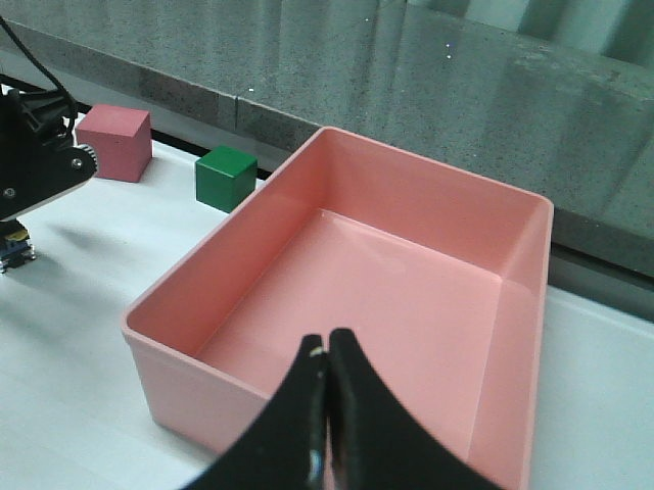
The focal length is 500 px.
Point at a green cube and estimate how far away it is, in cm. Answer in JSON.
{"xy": [226, 173], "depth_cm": 52.7}
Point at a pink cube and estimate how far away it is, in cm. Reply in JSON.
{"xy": [117, 132], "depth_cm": 53.7}
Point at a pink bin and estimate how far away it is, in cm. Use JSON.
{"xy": [373, 239], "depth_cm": 55.0}
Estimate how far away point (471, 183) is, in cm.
49.5
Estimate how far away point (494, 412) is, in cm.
35.5
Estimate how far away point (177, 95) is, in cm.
59.0
